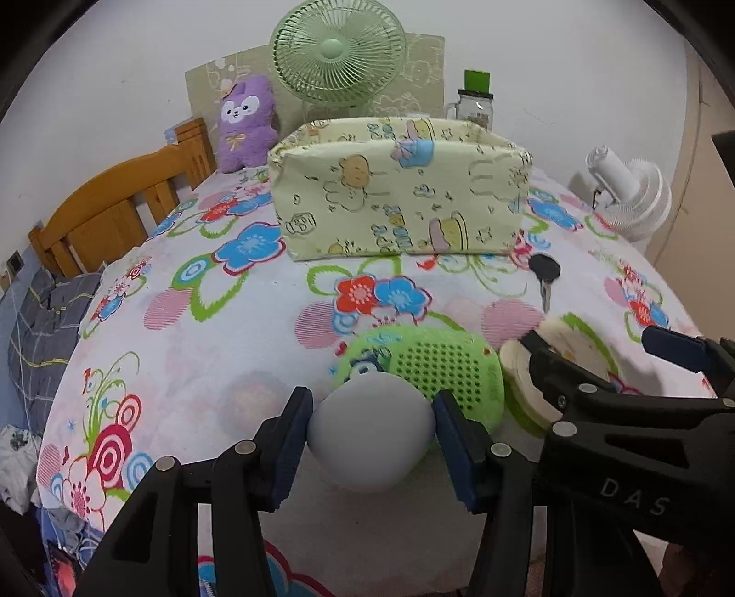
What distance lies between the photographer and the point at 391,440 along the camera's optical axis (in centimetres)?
9.8

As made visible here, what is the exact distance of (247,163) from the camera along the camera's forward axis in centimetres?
47.7

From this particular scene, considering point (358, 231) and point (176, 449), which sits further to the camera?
point (358, 231)

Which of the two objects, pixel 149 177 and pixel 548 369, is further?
pixel 149 177

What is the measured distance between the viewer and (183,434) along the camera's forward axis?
0.437 ft

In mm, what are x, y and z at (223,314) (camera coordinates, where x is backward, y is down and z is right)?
(-199, -5, -114)

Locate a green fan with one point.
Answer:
(336,51)

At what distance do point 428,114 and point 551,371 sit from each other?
0.60 m

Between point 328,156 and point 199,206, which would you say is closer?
point 328,156

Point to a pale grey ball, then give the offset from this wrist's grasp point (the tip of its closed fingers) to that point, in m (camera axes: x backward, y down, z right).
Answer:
[371, 432], offset (0.031, 0.007, 0.001)

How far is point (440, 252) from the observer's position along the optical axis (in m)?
0.23

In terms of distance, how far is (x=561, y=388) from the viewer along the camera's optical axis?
0.09 metres

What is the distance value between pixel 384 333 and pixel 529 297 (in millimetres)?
121

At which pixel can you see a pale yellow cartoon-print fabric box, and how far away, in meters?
[400, 193], 0.184 meters

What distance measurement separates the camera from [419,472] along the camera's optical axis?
0.12m

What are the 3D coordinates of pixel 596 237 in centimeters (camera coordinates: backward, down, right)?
(-26.4, -10.8, 29.1)

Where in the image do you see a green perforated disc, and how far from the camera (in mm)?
[437, 367], 151 mm

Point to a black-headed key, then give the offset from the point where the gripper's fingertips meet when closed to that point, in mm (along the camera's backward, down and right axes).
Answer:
(544, 271), offset (-81, -79, 153)

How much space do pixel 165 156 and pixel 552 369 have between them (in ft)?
2.65

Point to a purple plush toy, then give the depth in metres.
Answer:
[245, 121], 0.418 metres

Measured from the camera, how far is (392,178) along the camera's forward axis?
175 mm

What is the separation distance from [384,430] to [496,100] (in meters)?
0.76

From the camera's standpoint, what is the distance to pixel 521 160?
0.526 feet
